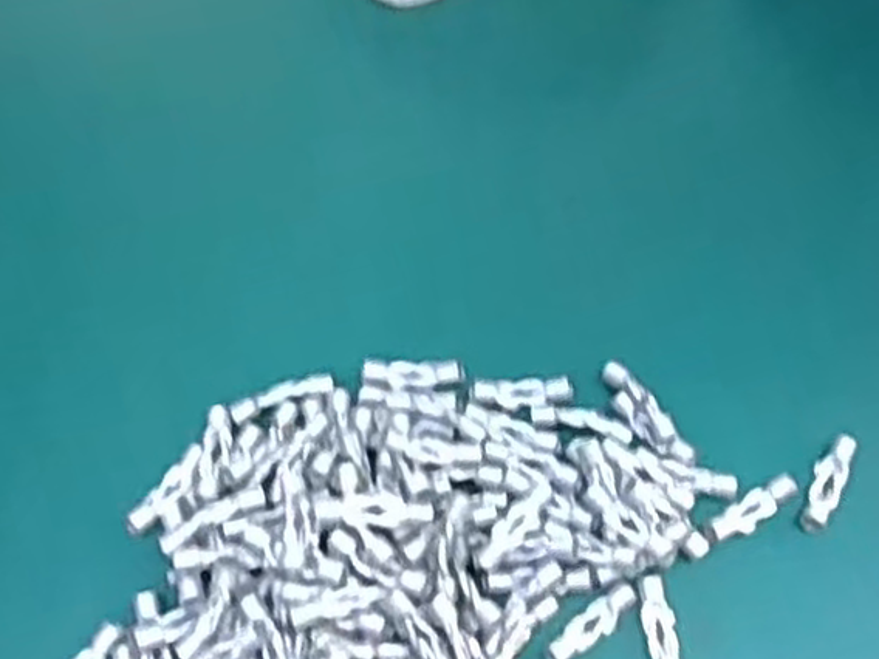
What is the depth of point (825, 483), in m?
0.373
